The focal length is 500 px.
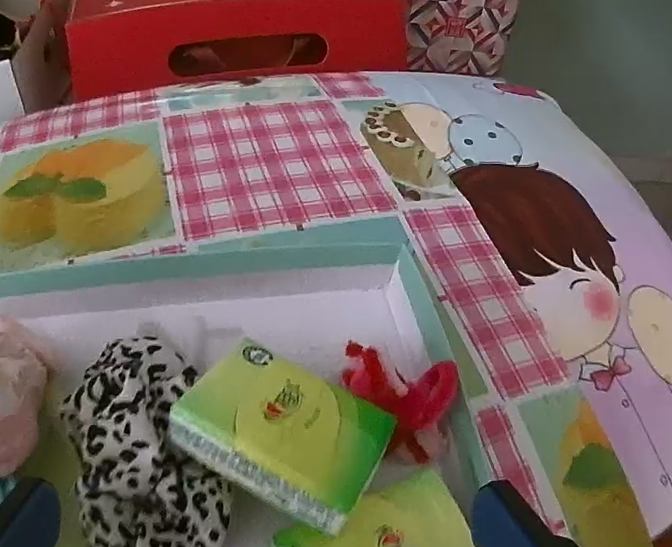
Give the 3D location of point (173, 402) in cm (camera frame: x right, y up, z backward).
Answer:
(-5.4, -4.3, -15.5)

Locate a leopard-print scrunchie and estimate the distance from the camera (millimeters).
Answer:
(147, 478), 137 millimeters

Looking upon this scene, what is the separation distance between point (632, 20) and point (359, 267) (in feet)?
3.32

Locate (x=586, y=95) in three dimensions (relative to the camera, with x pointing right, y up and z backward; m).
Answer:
(0.549, 0.393, -0.930)

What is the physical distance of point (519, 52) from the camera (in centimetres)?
81.3

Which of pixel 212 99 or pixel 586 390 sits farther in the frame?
pixel 212 99

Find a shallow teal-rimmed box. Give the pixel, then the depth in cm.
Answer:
(105, 277), 20.2 cm

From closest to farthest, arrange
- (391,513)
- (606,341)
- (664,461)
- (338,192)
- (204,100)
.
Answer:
(391,513) < (664,461) < (606,341) < (338,192) < (204,100)

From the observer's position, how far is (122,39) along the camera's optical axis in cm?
37.8

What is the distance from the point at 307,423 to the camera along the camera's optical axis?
0.15m

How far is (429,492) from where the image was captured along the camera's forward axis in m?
0.16

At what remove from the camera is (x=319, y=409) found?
0.15m

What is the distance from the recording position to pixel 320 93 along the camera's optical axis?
361 mm

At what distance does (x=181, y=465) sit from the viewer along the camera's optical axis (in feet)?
0.47

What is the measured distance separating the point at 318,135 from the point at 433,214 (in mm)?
94

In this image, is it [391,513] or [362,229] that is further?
[362,229]

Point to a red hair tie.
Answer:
(405, 397)

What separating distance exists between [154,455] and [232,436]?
1.12 inches

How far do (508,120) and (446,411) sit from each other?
0.893 feet

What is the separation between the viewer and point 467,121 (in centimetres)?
35.7
